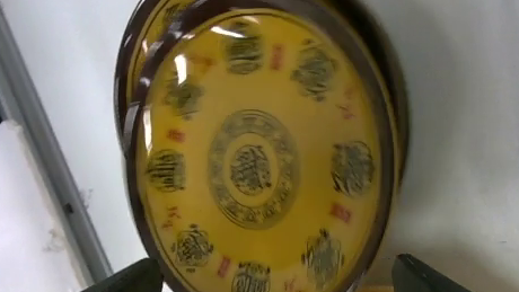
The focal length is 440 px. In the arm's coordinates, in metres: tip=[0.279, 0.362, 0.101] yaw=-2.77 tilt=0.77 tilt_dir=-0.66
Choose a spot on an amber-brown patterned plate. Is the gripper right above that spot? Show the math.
Amber-brown patterned plate: at (234, 211)
Spot straight below the gripper: (298, 247)
Gap right in the picture ≈ -0.025 m
Gap up in the picture ≈ 0.013 m
Picture right, in the arm's axes = (cos(yaw), sin(yaw)) = (cos(-2.77), sin(-2.77)) = (-0.932, -0.363)
Picture up, in the arm's axes = (-sin(yaw), cos(yaw)) = (0.363, -0.932)
Move = gap right * picture right + gap up * picture up = -0.025 * (-0.932, -0.363) + 0.013 * (0.363, -0.932) = (0.028, -0.003) m
Target = tip + move = (0.279, 0.362) + (0.028, -0.003) = (0.307, 0.359) m
Distance to move = sqrt(0.028^2 + (-0.003)^2) = 0.028 m
Lined up (within 0.02 m)? 0.028 >= 0.02, so no
